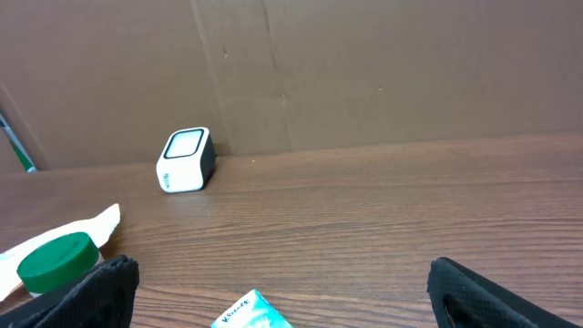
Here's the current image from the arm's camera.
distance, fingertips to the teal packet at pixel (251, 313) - 199mm
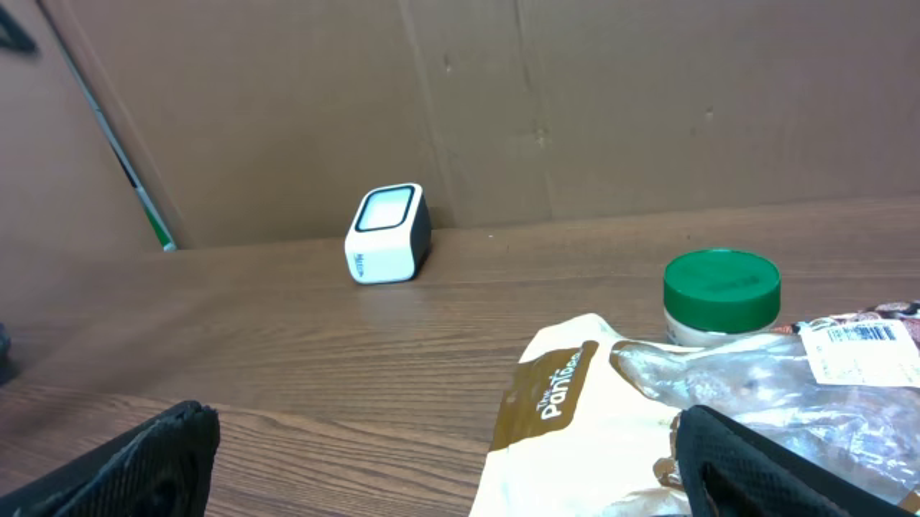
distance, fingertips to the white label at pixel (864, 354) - 220mm
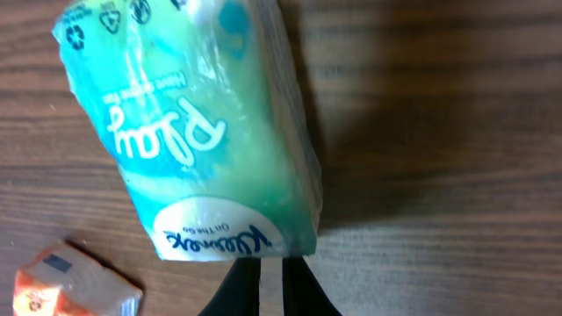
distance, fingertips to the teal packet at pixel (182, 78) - 66mm
